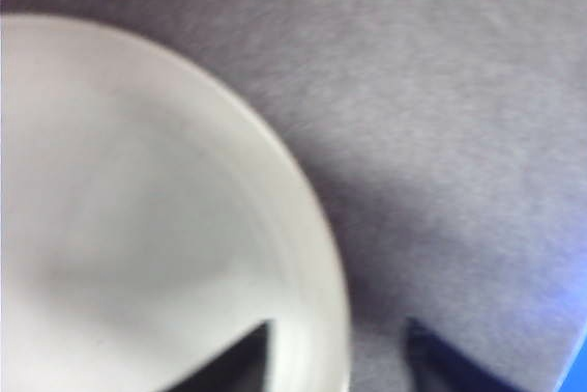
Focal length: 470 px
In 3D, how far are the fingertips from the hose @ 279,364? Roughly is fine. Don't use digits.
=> No hose in view.
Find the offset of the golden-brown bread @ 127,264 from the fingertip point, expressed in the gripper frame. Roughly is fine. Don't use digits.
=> Not in the image.
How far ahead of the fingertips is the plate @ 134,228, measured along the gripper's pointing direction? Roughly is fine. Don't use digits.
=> Four centimetres.
